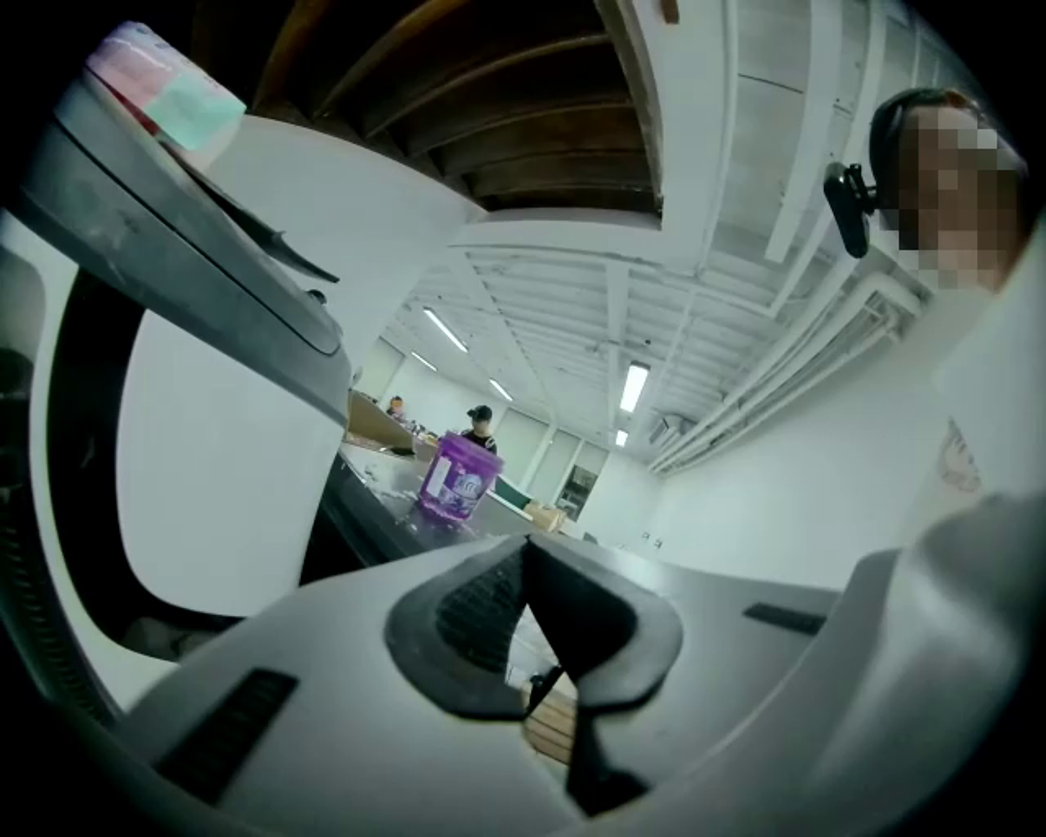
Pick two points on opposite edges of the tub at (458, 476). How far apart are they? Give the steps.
True size ≈ 12.9 cm
Edges: (430, 467), (483, 494)
Size in pixels = √((483 - 430)² + (494 - 467)²) = 59 px
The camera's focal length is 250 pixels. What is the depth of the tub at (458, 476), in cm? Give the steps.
Distance from the camera = focal length · true size / size in pixels = 250 · 12.9 / 59 = 54.7 cm
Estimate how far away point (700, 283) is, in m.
1.101
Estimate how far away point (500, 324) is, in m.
3.275
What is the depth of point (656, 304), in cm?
178.6
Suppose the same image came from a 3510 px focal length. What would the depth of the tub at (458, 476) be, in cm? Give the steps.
Distance from the camera = focal length · true size / size in pixels = 3510 · 12.9 / 59 = 767.4 cm
